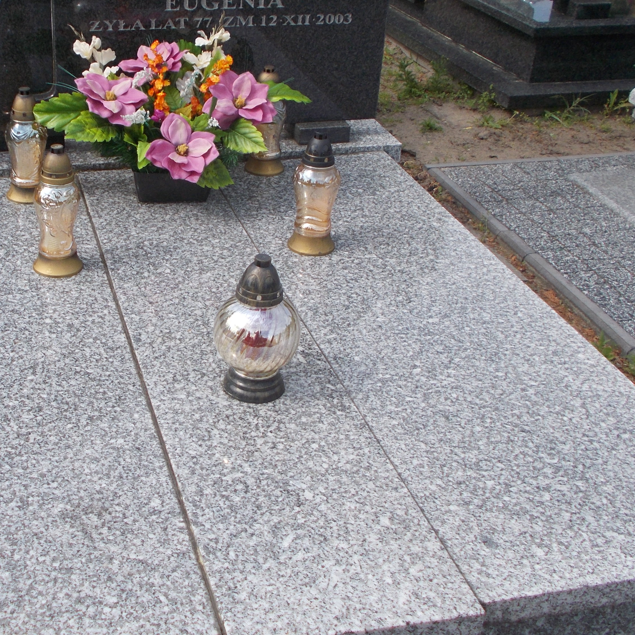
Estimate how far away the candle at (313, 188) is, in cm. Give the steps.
Edges: (320, 134), (310, 255)
Physical size ≈ 27.1 cm
Apparent size = √((320 - 310)² + (255 - 134)²) = 121 px
Focal length ≈ 980 px
Distance = focal length × physical size / apparent size = 980 × 27.1 / 121 = 219.5 cm
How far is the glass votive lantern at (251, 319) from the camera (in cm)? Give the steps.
Edges: (259, 253), (259, 403)
Physical size ≈ 26.0 cm
Apparent size = 403 - 253 = 150 px
Distance = focal length × physical size / apparent size = 980 × 26.0 / 150 = 169.9 cm
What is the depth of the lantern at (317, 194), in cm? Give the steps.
Edges: (320, 135), (309, 255)
Physical size ≈ 27.1 cm
Apparent size = √((320 - 309)² + (255 - 135)²) = 121 px
Distance = focal length × physical size / apparent size = 980 × 27.1 / 121 = 219.5 cm
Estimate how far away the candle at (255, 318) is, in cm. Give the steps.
Edges: (255, 256), (283, 393)
Physical size ≈ 24.3 cm
Apparent size = √((283 - 255)² + (393 - 256)²) = 140 px
Distance = focal length × physical size / apparent size = 980 × 24.3 / 140 = 170.1 cm
